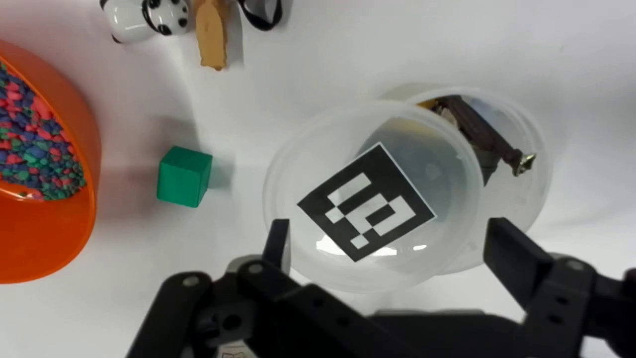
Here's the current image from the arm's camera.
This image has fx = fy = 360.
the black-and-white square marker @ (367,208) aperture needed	6 centimetres
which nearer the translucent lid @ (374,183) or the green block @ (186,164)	the translucent lid
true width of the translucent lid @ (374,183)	12 centimetres
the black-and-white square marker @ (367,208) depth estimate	21 centimetres
